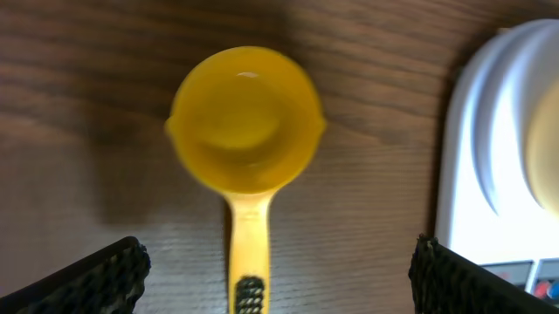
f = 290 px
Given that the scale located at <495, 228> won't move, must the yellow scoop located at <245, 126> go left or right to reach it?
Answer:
Right.
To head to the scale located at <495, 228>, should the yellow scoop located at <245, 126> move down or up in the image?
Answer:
Down.
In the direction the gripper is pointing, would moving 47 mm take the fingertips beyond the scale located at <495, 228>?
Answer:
No.
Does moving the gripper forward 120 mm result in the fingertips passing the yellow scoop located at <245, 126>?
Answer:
Yes.
